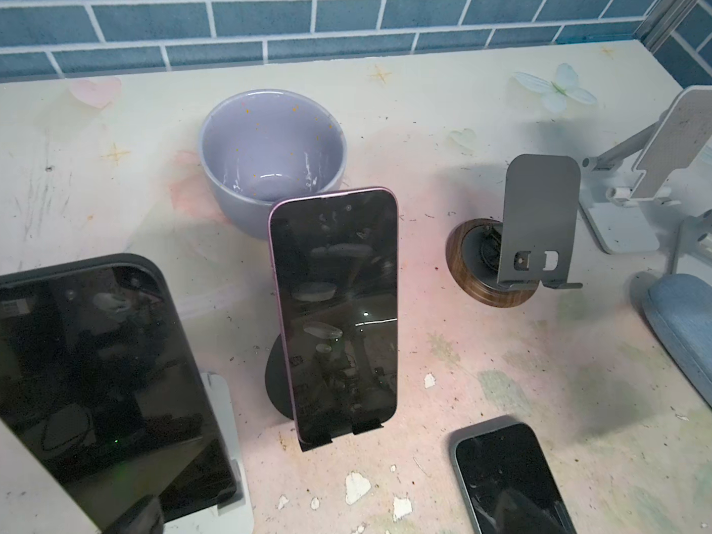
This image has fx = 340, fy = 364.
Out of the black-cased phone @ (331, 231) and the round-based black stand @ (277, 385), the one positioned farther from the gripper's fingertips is the round-based black stand.
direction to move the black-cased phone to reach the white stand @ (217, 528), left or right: left
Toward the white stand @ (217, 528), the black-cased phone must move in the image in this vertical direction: down.
